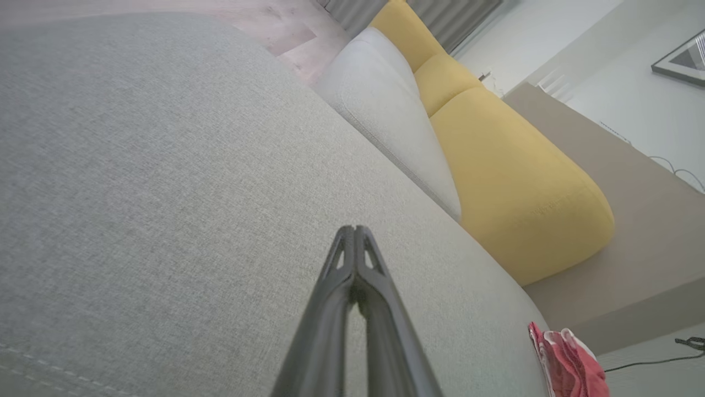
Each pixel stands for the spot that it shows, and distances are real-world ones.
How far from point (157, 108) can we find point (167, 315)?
0.161m

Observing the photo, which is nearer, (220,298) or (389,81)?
(220,298)

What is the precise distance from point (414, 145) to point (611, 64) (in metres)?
1.797

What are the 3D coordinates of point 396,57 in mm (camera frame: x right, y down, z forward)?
(327, -1158, 2006)

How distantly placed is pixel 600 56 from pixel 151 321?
2.423 m

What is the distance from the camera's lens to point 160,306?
0.151 meters

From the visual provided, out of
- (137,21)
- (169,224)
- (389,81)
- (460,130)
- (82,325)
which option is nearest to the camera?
(82,325)

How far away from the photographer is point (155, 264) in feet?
0.514

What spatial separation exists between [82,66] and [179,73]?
0.075m

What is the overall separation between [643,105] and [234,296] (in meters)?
1.968

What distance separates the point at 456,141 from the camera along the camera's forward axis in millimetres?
1260

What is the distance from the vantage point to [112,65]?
0.207 metres

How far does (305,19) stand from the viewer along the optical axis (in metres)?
2.251

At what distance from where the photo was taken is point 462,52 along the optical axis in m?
3.001

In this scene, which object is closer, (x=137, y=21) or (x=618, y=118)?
(x=137, y=21)

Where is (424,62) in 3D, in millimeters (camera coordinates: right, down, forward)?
(702, -1456, 2614)

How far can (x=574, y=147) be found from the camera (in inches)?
45.09

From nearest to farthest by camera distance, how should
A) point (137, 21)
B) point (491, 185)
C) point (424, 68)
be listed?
1. point (137, 21)
2. point (491, 185)
3. point (424, 68)

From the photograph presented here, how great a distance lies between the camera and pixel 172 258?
0.538 ft

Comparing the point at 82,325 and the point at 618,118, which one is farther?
the point at 618,118

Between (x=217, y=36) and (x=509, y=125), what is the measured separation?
1.088 m

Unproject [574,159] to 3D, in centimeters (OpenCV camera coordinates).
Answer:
(93.2, -21.6, 110.5)

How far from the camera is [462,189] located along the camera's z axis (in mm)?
1002
